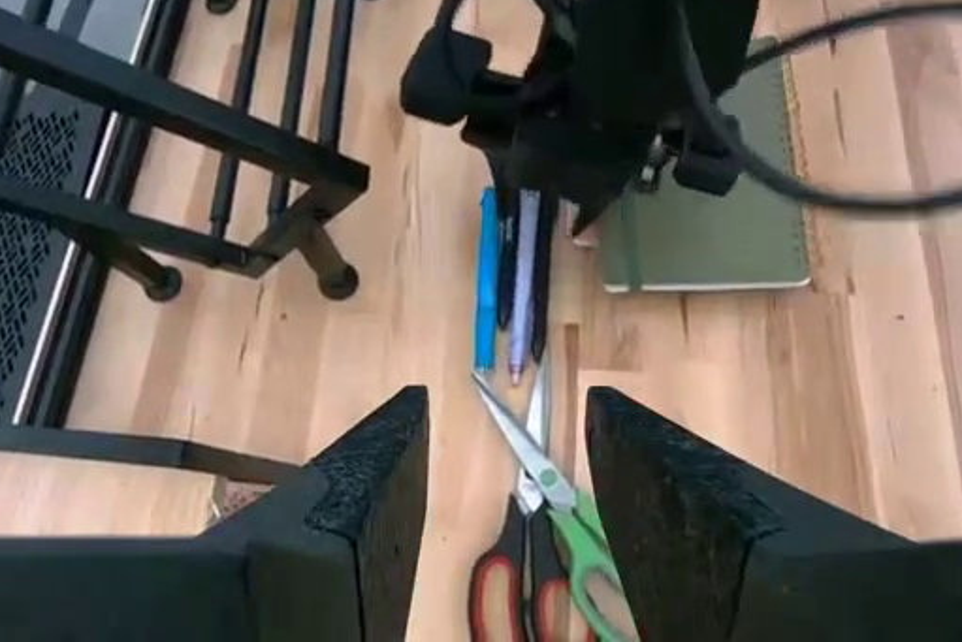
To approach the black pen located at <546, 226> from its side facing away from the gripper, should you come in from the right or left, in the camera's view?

right

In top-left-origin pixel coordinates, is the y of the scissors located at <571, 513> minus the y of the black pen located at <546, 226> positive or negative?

positive

